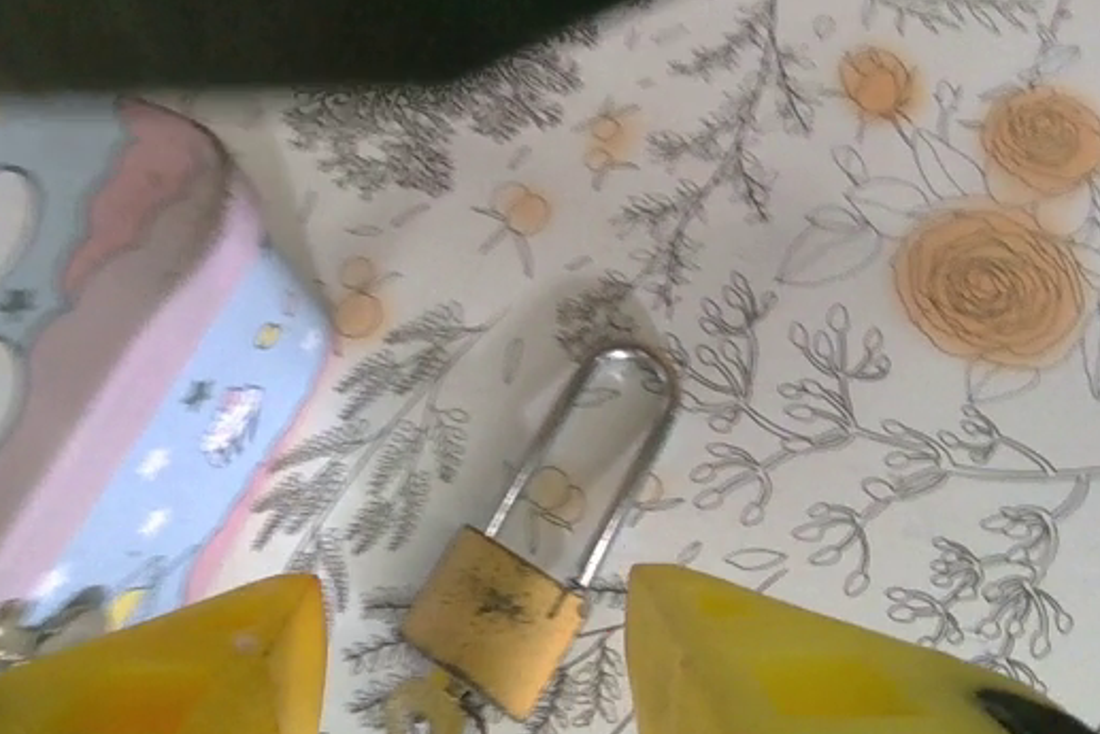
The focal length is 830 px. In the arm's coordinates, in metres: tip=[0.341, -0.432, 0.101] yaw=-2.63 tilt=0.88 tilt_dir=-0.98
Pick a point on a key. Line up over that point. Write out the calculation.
Key: pixel (432, 722)
Where the gripper would land: (514, 637)
Gap right in the picture ≈ -0.018 m
Gap up in the picture ≈ -0.015 m
Picture right, in the arm's axes = (cos(yaw), sin(yaw)) = (cos(-2.63), sin(-2.63)) = (-0.872, -0.490)
Picture up, in the arm's axes = (-sin(yaw), cos(yaw)) = (0.490, -0.872)
Move = gap right * picture right + gap up * picture up = -0.018 * (-0.872, -0.490) + (-0.015) * (0.490, -0.872) = (0.008, 0.022) m
Target = tip + move = (0.341, -0.432) + (0.008, 0.022) = (0.349, -0.410) m
Length of the move = sqrt(0.008^2 + 0.022^2) = 0.023 m
Lined up to begin with (within 0.02 m)? 0.023 >= 0.02, so no
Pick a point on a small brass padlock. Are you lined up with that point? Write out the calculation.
Small brass padlock: pixel (507, 615)
Where the gripper would land: (514, 637)
Gap right in the picture ≈ -0.002 m
Gap up in the picture ≈ 0.003 m
Picture right, in the arm's axes = (cos(yaw), sin(yaw)) = (cos(-2.63), sin(-2.63)) = (-0.872, -0.490)
Picture up, in the arm's axes = (-sin(yaw), cos(yaw)) = (0.490, -0.872)
Move = gap right * picture right + gap up * picture up = -0.002 * (-0.872, -0.490) + 0.003 * (0.490, -0.872) = (0.003, -0.002) m
Target = tip + move = (0.341, -0.432) + (0.003, -0.002) = (0.344, -0.434) m
Length of the move = sqrt(0.003^2 + (-0.002)^2) = 0.004 m
Lined up (within 0.02 m)? 0.004 < 0.02, so yes
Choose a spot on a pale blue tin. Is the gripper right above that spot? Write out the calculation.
Pale blue tin: pixel (28, 413)
Where the gripper would land: (514, 637)
Gap right in the picture ≈ -0.064 m
Gap up in the picture ≈ 0.028 m
Picture right, in the arm's axes = (cos(yaw), sin(yaw)) = (cos(-2.63), sin(-2.63)) = (-0.872, -0.490)
Picture up, in the arm's axes = (-sin(yaw), cos(yaw)) = (0.490, -0.872)
Move = gap right * picture right + gap up * picture up = -0.064 * (-0.872, -0.490) + 0.028 * (0.490, -0.872) = (0.070, 0.007) m
Target = tip + move = (0.341, -0.432) + (0.070, 0.007) = (0.411, -0.425) m
Length of the move = sqrt(0.070^2 + 0.007^2) = 0.070 m
Lined up (within 0.02 m)? 0.070 >= 0.02, so no
